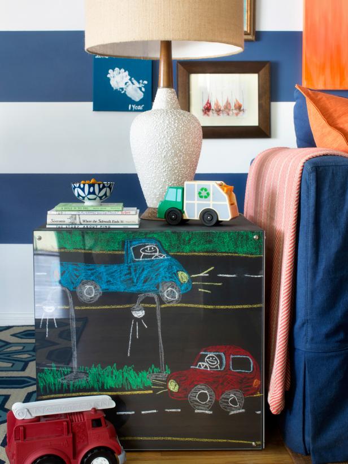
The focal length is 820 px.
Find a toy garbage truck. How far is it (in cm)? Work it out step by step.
Pixel: (199, 202)
Edge pixels: (158, 206), (236, 200)
Apparent size = √((236 - 158)² + (206 - 200)²) = 78 px
True size ≈ 19.3 cm
Depth = focal length · true size / apparent size = 820 · 19.3 / 78 = 202.9 cm
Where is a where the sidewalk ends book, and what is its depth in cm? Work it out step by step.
Pixel: (94, 218)
Edge pixels: (47, 219), (138, 217)
Apparent size = √((138 - 47)² + (219 - 217)²) = 91 px
True size ≈ 22.0 cm
Depth = focal length · true size / apparent size = 820 · 22.0 / 91 = 198.2 cm
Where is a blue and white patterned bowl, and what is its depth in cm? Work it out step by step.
Pixel: (92, 192)
Edge pixels: (73, 192), (112, 191)
Apparent size = √((112 - 73)² + (192 - 191)²) = 39 px
True size ≈ 9.9 cm
Depth = focal length · true size / apparent size = 820 · 9.9 / 39 = 208.2 cm
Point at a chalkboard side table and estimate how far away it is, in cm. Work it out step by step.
Pixel: (157, 328)
Edge pixels: (33, 237), (262, 410)
Apparent size = √((262 - 33)² + (410 - 237)²) = 287 px
True size ≈ 68.8 cm
Depth = focal length · true size / apparent size = 820 · 68.8 / 287 = 196.6 cm
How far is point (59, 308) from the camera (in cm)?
194.3
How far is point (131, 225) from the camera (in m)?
1.96
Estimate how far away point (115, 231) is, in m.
1.93
